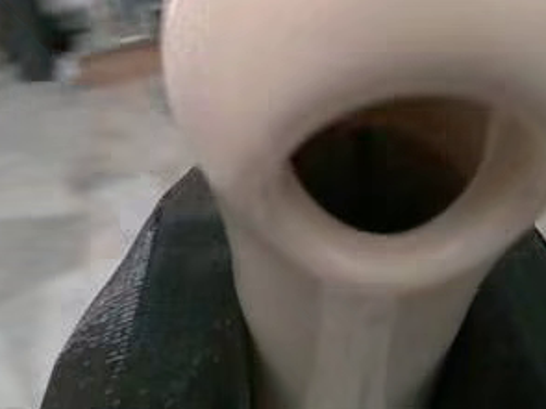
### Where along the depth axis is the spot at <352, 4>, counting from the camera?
5.1 centimeters

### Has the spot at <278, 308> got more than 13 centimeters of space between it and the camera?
No

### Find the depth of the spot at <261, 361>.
7.1 centimeters

